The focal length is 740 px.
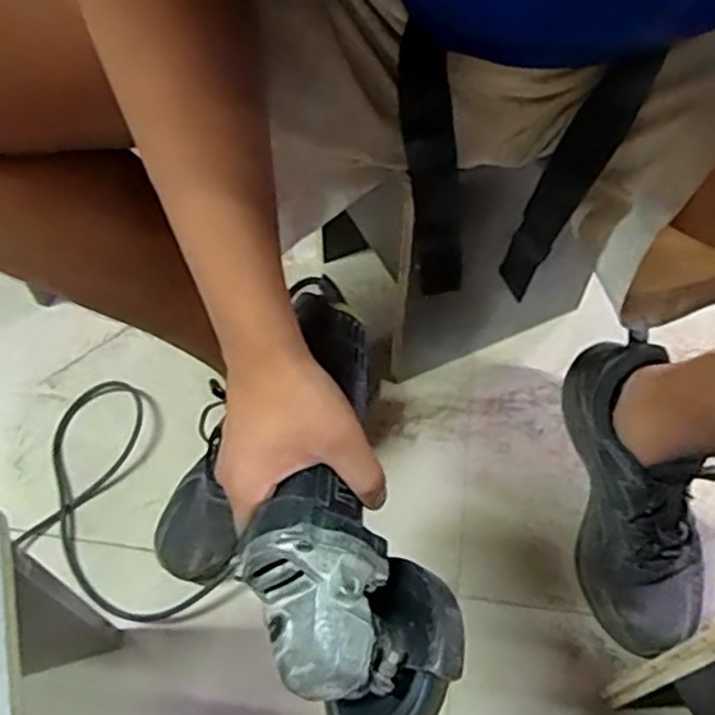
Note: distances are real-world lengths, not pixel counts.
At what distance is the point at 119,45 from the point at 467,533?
554mm

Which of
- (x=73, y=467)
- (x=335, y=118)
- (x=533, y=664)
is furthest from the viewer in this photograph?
(x=73, y=467)

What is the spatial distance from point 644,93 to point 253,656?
559 mm

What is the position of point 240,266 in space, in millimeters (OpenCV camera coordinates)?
(-64, -50, 404)

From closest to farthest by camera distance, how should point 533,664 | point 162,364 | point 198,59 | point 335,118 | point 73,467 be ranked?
1. point 198,59
2. point 335,118
3. point 533,664
4. point 73,467
5. point 162,364

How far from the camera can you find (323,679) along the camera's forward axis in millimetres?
367

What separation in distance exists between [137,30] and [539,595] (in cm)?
58.4

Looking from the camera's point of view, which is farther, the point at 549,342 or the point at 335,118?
the point at 549,342

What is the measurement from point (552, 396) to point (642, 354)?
0.178 meters

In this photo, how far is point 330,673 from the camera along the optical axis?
365 mm

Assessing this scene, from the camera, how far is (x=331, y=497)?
41.3cm

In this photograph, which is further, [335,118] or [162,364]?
[162,364]

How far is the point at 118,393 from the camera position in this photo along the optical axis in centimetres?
81.6

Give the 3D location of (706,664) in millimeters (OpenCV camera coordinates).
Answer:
(222, 196, 475)

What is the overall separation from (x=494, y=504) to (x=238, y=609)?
0.909 ft

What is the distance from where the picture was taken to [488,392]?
2.744 feet

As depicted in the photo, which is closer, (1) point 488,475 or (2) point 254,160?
(2) point 254,160

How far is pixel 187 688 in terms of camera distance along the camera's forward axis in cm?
66.2

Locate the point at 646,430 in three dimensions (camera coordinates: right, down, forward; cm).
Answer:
(23.0, 5.9, 59.6)

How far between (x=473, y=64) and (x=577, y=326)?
50.8cm

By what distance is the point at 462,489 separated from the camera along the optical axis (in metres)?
0.771

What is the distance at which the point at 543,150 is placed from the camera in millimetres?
532

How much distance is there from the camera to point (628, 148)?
454 mm
